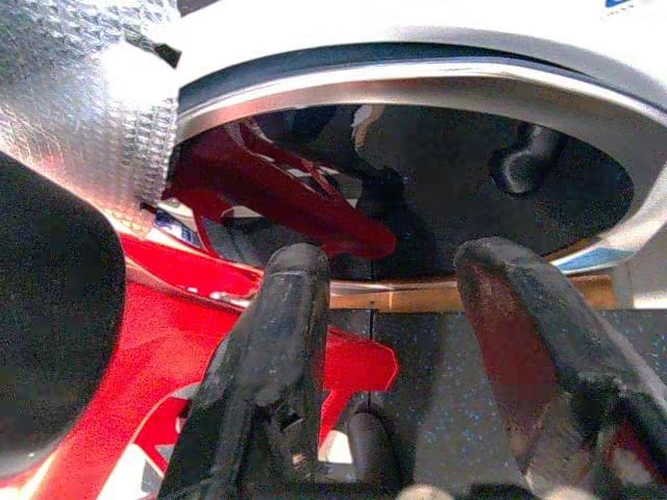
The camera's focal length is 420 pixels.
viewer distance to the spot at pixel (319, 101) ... 22.3 cm
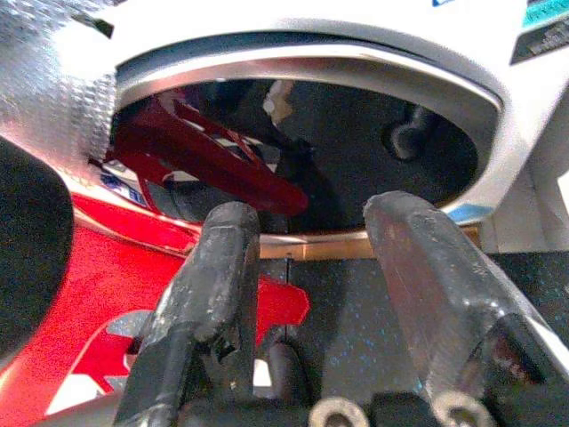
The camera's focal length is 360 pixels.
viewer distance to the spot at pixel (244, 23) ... 22.4 cm
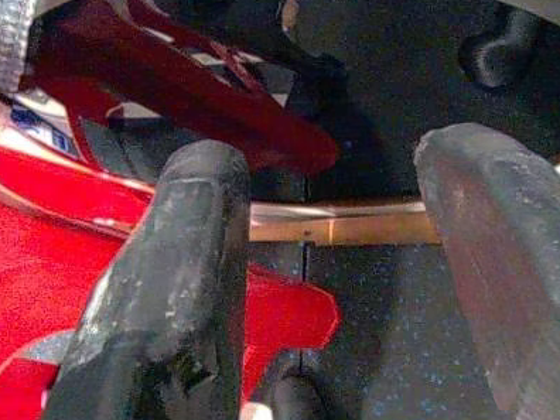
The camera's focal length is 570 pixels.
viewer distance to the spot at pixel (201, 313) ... 5.9 cm
